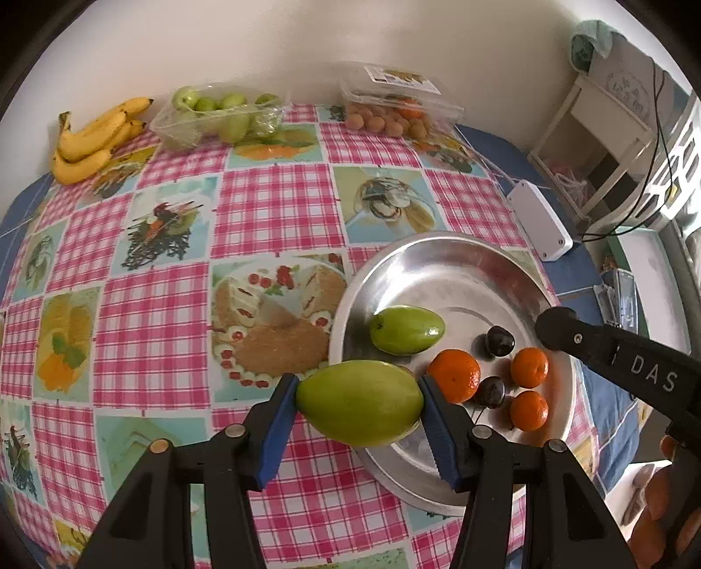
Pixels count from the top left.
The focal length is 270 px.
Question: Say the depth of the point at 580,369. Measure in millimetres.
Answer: Roughly 233 mm.

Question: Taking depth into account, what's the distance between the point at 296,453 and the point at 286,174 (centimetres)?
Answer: Roughly 26.8 cm in a straight line.

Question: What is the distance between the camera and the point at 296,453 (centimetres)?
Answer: It's 16.1 cm away.

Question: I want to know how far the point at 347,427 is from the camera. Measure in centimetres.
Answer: 9.8 cm or so.

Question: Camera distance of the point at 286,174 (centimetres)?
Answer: The point at 286,174 sits about 26.3 cm away.

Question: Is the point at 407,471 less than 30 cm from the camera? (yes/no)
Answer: yes

